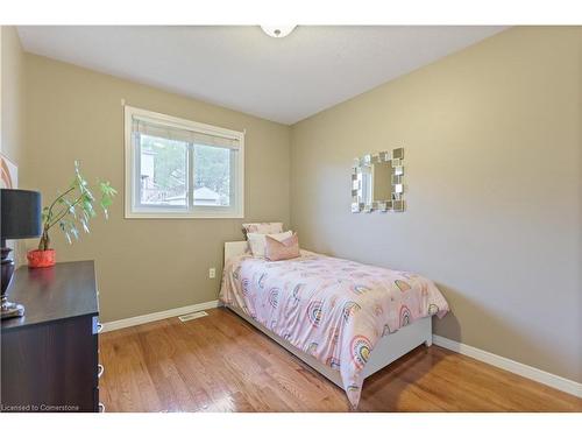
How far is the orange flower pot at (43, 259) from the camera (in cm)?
165.2
